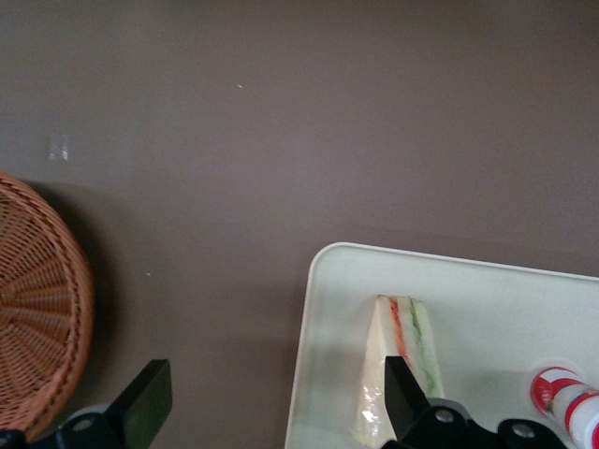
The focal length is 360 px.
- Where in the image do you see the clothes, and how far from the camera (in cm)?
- I can't spot any clothes.
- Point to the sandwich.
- (398, 341)
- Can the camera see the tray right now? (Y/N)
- Y
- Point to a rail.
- I'd need a view that shows the rail, and this one doesn't.
